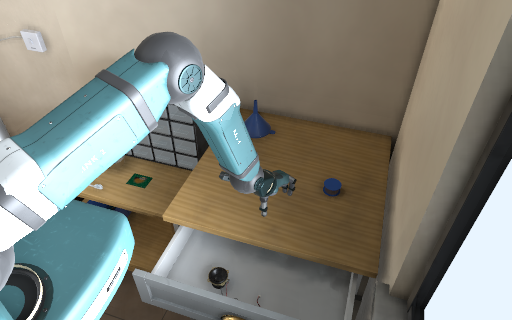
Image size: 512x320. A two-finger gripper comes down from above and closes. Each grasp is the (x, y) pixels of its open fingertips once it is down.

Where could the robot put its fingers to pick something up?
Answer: [[320, 186], [343, 191]]

